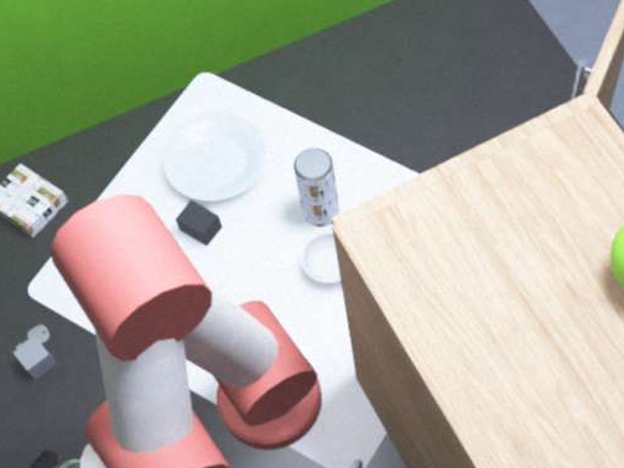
Query: Say the depth of pixel (514, 373).
Result: 3.1 ft
Query: Give me the depth of the box @ (26, 199).
Result: 5.1 ft
Query: Is the block @ (198, 223) nearer than 9 ft to the camera or not? (yes/no)
Result: yes
Query: Say the depth of the cube @ (35, 358).
Result: 4.7 ft
Query: How far away does pixel (95, 301) sit from the point where this was shot?
Result: 3.0 ft
Query: Is pixel (528, 208) farther from the camera than pixel (22, 235), or is it the other way around?
Result: pixel (22, 235)
Query: Of the two, pixel (100, 193) and pixel (618, 161), which one is farther back?
Result: pixel (100, 193)
Query: What's the length of the vector from the cube @ (35, 358) to the block @ (198, 223)?
Result: 0.9 ft
